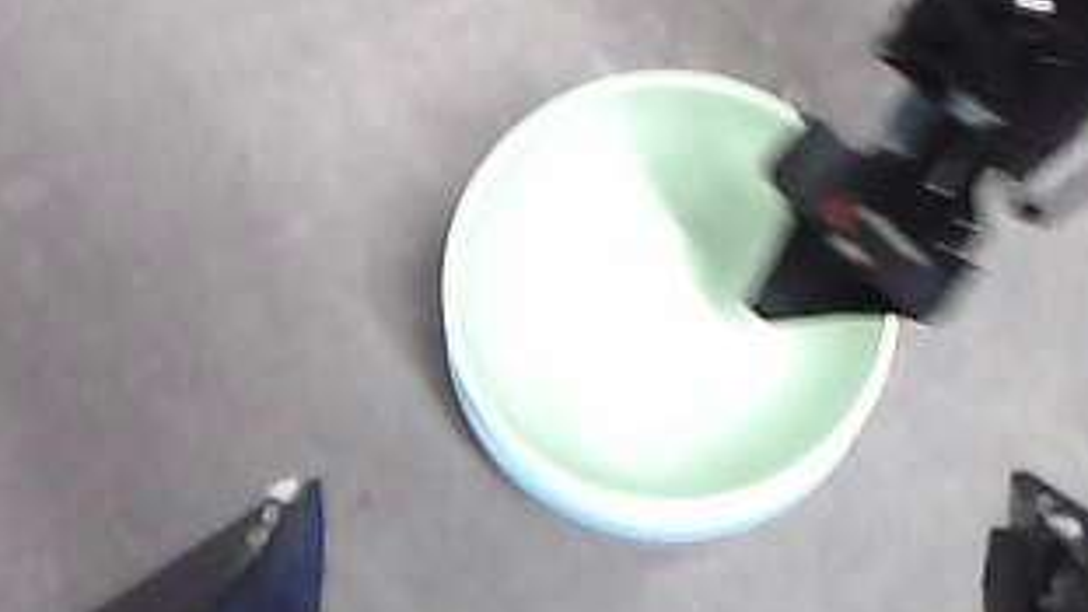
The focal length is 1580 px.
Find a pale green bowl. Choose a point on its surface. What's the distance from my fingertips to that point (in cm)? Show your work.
Where the fingertips would meet: at (661, 532), depth ≈ 13.3 cm
Pale green bowl: at (655, 410), depth ≈ 52.7 cm
Ahead = object depth − fingertip depth = 52.7 − 13.3 = 39.4 cm
Right of the fingertips ≈ -0.2 cm
Down from the fingertips ≈ 4.0 cm
Straight-line distance = √(ahead² + right² + down²) = √(39.4² + (-0.2)² + 4.0²) = 39.6 cm
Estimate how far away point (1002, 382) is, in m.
0.572
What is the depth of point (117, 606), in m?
0.106
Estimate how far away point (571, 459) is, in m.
0.507
